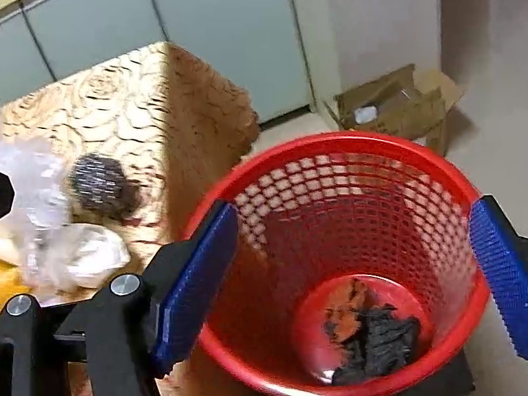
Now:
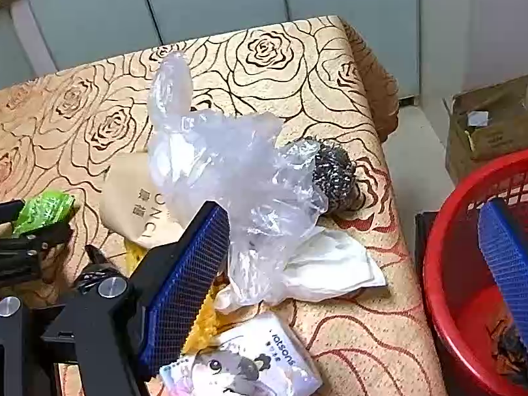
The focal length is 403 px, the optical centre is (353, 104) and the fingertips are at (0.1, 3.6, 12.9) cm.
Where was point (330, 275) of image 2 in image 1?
[90, 262]
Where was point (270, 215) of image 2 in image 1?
[36, 215]
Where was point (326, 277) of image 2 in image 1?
[88, 264]
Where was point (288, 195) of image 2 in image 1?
[42, 197]
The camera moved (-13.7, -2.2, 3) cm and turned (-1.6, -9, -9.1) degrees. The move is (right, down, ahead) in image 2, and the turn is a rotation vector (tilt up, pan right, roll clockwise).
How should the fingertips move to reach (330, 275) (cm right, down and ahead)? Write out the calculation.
Match in image 1: (90, 262)
Lens distortion: too large to triangulate
Depth by eye ≈ 20.2 cm
Right of the camera ≈ -1.2 cm
Down from the camera ≈ 9.1 cm
Offset = (right, down, depth) − fingertips = (-1.2, 9.1, 20.2) − (0.1, 3.6, 12.9) = (-1.3, 5.5, 7.3) cm
Between the fingers? no
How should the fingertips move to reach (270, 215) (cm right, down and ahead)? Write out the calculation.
Match in image 1: (36, 215)
Lens distortion: too large to triangulate
Depth by eye ≈ 19.2 cm
Right of the camera ≈ -4.2 cm
Down from the camera ≈ 5.5 cm
Offset = (right, down, depth) − fingertips = (-4.2, 5.5, 19.2) − (0.1, 3.6, 12.9) = (-4.3, 1.9, 6.3) cm
Between the fingers? no
